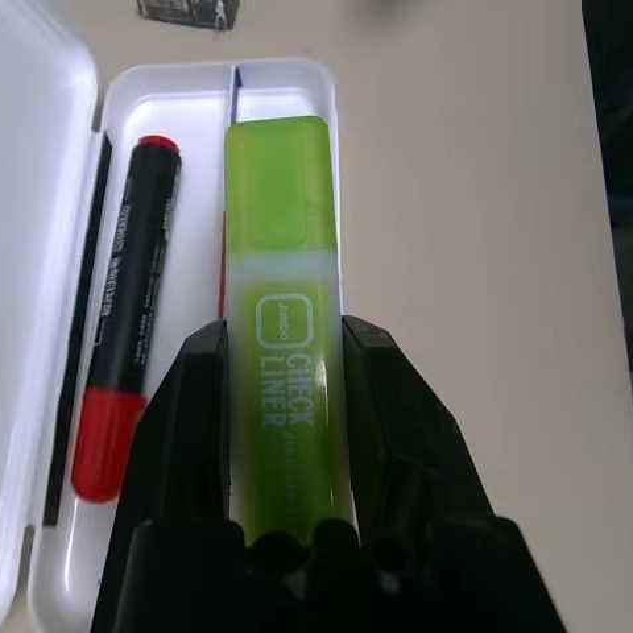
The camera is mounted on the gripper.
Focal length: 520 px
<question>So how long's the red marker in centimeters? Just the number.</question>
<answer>12</answer>
